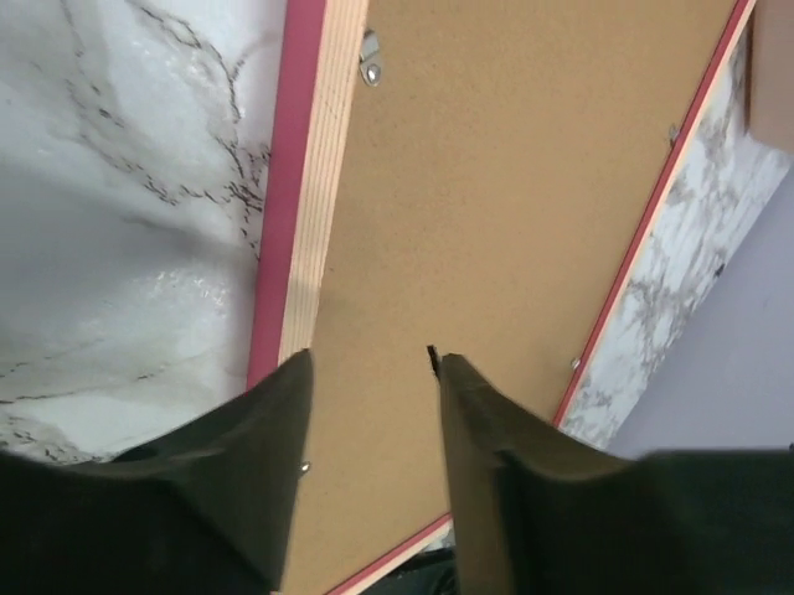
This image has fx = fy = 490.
Question: Gripper needs to go left or right to reach the matte brown backing board at x=509, y=143?
[A] right [B] left
Answer: [A]

Question: Along the gripper's pointing direction, how far is the fingertip plane from the matte brown backing board at x=509, y=143?
[A] 0.03 m [B] 0.12 m [C] 0.24 m [D] 0.06 m
Answer: [B]

